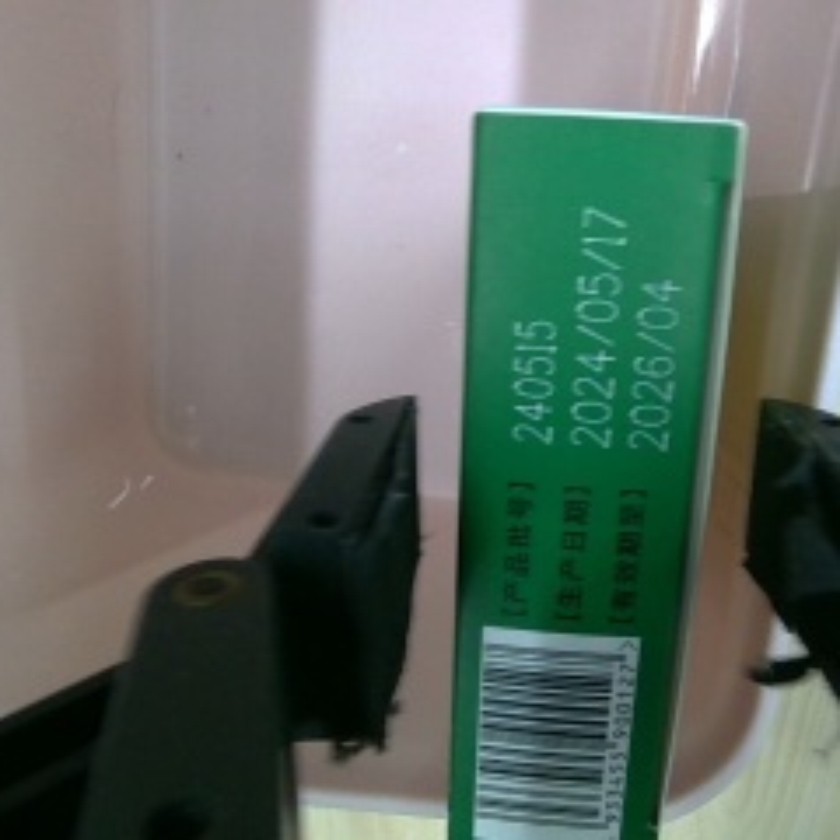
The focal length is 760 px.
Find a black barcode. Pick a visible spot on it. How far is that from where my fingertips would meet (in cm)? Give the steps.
Where the fingertips would meet: pixel (585, 470), depth ≈ 11.4 cm
Black barcode: pixel (554, 673), depth ≈ 8.8 cm
Forward = object depth - fingertip depth = 8.8 - 11.4 = -2.6 cm
Right of the fingertips ≈ -0.6 cm
Down from the fingertips ≈ 2.2 cm
Straight-line distance = √(forward² + right² + down²) = √((-2.6)² + (-0.6)² + 2.2²) = 3.5 cm
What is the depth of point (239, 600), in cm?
6.5
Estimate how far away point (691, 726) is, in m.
0.123
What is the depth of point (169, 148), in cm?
21.3
